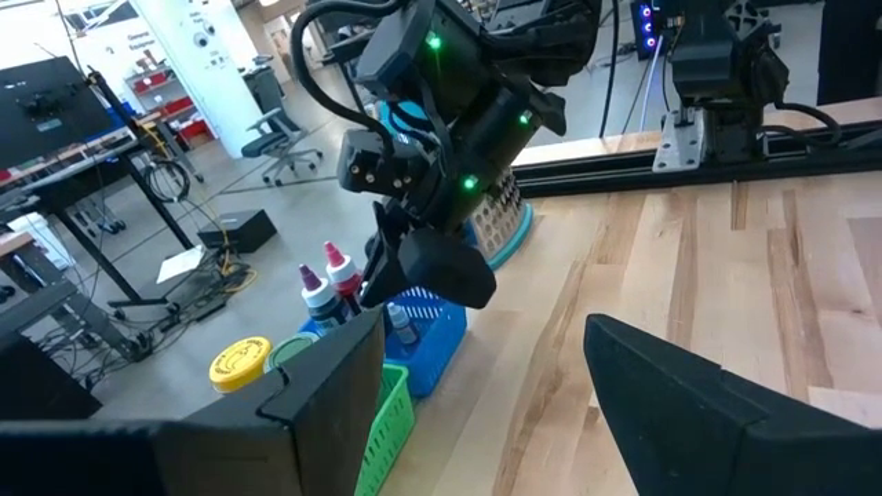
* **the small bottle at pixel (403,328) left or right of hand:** left
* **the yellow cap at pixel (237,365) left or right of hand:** left
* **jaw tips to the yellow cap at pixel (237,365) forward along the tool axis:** 18 cm
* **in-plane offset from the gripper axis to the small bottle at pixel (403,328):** left: 5 cm, then down: 17 cm
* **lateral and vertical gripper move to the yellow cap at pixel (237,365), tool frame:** left: 16 cm, then down: 14 cm
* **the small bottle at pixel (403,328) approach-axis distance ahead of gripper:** 30 cm
